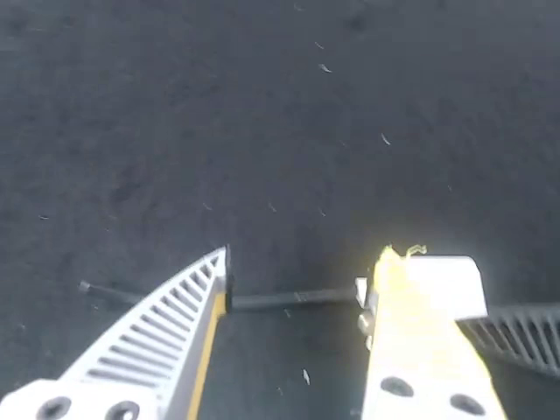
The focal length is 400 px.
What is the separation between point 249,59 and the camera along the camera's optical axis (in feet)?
0.94

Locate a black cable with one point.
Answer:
(289, 300)

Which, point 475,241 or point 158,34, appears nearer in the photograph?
point 475,241

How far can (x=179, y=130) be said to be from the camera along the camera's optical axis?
0.25 metres

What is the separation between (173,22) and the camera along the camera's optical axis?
29.8 centimetres

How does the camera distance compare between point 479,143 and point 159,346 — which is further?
point 479,143

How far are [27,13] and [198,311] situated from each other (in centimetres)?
30.6

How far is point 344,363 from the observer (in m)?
0.19

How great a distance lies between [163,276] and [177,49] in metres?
0.17

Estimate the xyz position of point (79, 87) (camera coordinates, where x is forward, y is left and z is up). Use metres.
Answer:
(0.264, 0.126, 0.077)

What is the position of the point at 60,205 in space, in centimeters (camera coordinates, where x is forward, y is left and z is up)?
(22.4, 11.7, 0.0)

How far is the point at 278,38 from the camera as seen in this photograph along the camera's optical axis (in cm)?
29.7

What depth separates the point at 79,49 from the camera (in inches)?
11.04

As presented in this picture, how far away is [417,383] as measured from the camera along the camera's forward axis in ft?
0.25

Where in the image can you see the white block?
[442, 276]

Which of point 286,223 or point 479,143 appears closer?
point 286,223

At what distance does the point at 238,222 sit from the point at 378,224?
81 mm

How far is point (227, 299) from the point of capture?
0.12m

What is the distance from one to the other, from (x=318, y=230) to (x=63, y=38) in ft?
0.75
